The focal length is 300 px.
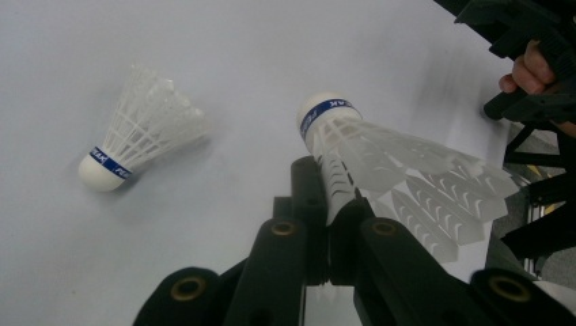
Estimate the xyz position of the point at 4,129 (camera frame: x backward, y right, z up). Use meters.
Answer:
(-0.185, -0.179, 0.021)

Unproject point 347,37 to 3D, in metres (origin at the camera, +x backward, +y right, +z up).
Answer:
(-0.323, 0.064, 0.138)

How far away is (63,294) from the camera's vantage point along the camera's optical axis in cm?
16.3

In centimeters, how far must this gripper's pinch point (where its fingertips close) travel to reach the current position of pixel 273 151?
12.9

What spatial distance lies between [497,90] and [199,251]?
402 mm

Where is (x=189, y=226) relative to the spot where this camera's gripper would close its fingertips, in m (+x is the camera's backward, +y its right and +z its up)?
(-0.084, -0.076, -0.035)

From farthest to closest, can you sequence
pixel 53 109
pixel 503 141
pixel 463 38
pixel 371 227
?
pixel 463 38
pixel 503 141
pixel 53 109
pixel 371 227

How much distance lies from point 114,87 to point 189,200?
0.340ft

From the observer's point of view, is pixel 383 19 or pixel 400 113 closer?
pixel 400 113

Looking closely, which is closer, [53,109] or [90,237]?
[90,237]

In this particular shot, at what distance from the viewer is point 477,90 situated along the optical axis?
359mm

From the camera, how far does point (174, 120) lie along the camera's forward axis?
177mm

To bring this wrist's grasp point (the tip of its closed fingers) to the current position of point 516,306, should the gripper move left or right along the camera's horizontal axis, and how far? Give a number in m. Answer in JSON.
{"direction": "right", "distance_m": 0.032}

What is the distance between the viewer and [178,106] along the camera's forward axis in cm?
17.4

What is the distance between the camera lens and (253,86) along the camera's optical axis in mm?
259

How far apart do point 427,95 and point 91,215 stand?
329 mm

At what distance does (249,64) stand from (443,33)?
0.276 metres

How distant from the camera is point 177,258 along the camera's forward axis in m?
0.188

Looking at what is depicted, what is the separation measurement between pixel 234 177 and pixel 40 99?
0.141 m

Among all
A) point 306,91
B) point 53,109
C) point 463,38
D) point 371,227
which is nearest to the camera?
point 371,227

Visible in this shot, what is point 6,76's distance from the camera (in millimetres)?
198

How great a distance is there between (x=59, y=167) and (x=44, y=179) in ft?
0.035

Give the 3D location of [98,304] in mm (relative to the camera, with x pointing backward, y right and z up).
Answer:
(-166, -108, -80)

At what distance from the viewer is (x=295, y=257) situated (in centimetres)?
6.2

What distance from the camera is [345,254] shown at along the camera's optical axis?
7.8 cm

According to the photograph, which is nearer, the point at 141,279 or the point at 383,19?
the point at 141,279

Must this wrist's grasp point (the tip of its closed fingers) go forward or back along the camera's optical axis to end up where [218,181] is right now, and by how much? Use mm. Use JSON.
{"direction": "forward", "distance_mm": 102}
